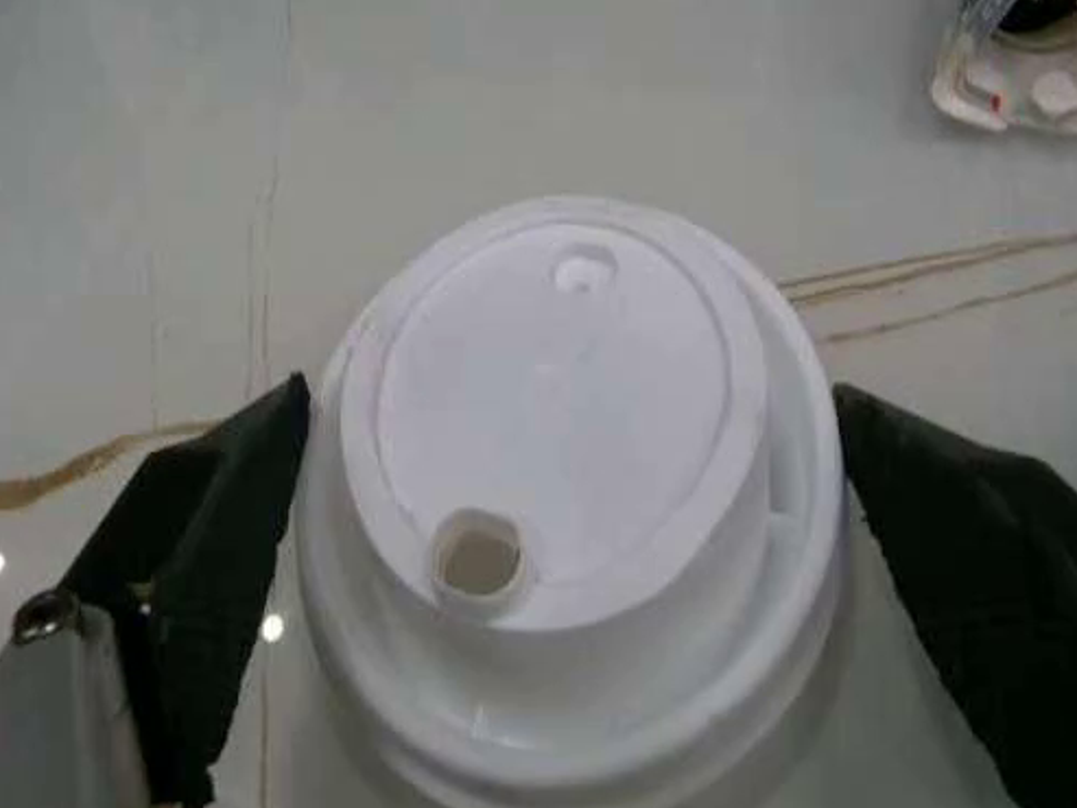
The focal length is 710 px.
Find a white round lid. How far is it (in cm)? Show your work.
Location: (555, 383)
Edges: (341, 417), (763, 417)
Apparent span = 763 - 341 = 422 px
Actual span ≈ 6.7 cm
Depth = focal length · actual span / apparent span = 710 · 6.7 / 422 = 11.3 cm
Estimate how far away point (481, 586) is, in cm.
9.9
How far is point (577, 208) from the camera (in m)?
0.132
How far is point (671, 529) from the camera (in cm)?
9.8
